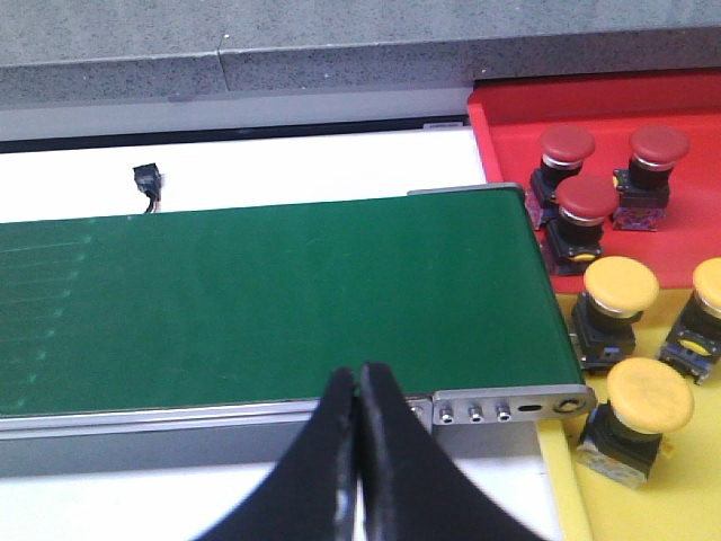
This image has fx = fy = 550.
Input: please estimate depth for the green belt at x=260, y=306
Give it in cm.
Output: 32.2 cm.
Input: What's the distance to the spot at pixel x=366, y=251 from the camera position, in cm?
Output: 34.5 cm.
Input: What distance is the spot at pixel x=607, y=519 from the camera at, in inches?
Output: 11.6 in.
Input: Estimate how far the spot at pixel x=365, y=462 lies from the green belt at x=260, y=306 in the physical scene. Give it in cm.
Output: 24.1 cm.
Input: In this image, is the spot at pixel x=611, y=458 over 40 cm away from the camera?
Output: No.
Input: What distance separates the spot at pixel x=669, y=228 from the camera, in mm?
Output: 434 mm.
